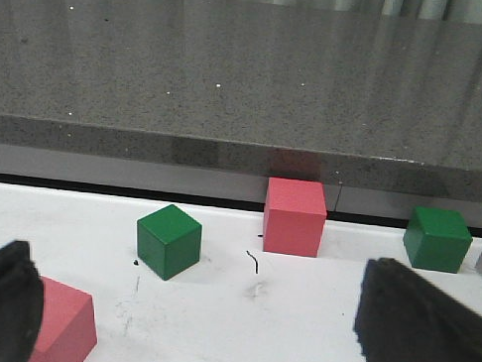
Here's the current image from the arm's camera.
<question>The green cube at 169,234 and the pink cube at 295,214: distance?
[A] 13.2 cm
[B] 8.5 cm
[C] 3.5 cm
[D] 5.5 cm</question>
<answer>A</answer>
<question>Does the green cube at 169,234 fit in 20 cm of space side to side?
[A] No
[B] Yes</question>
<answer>B</answer>
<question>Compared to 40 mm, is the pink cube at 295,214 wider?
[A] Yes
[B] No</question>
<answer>A</answer>
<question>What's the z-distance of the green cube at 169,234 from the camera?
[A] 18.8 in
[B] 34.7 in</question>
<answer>A</answer>
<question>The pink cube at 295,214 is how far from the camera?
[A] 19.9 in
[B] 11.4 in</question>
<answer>A</answer>
